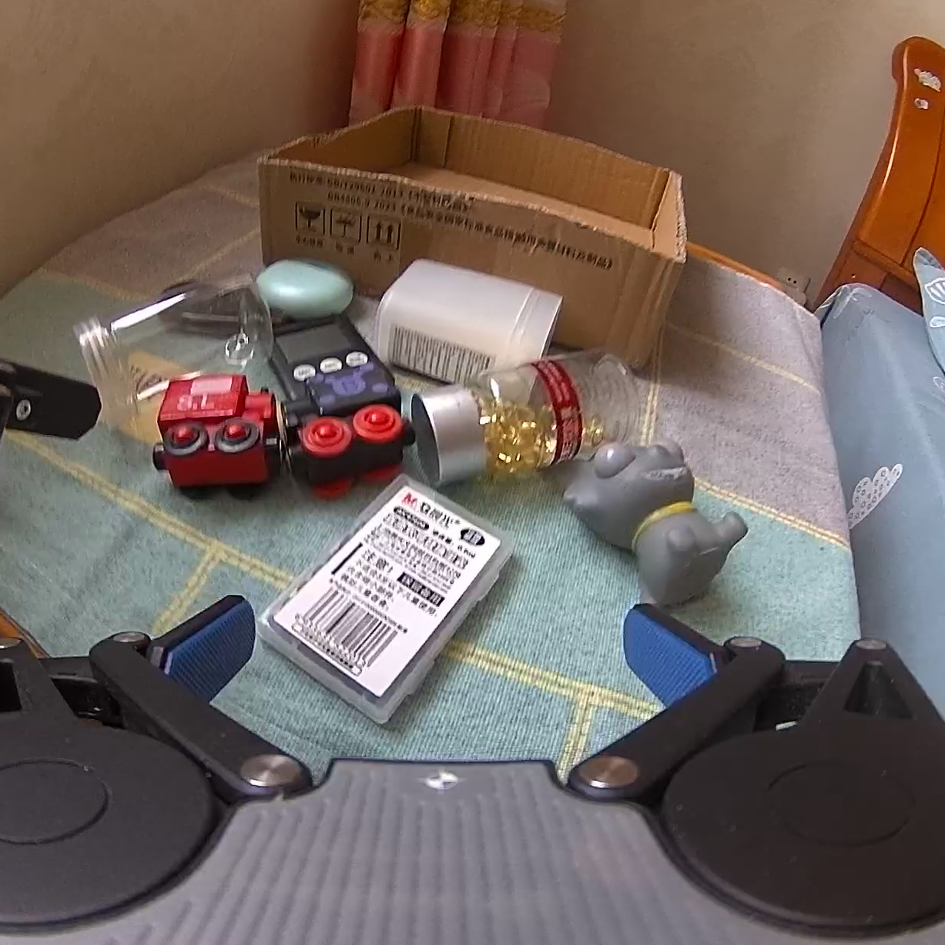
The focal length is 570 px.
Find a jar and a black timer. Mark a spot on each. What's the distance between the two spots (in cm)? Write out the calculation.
Jar: at (547, 411), depth ≈ 22.8 cm
Black timer: at (330, 373), depth ≈ 24.7 cm
Difference in the image plane ≈ 9.4 cm
Depth difference = 24.7 - 22.8 = 1.9 cm
Straight-line distance = √(difference in the image plane² + depth difference²) = √(9.4² + 1.9²) = 9.6 cm
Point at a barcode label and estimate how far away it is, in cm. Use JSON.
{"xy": [420, 352], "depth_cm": 27.9}
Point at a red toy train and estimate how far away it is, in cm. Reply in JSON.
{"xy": [222, 432], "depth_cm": 21.0}
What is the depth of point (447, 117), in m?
0.461
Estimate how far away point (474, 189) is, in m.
0.469
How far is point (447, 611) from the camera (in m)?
0.194
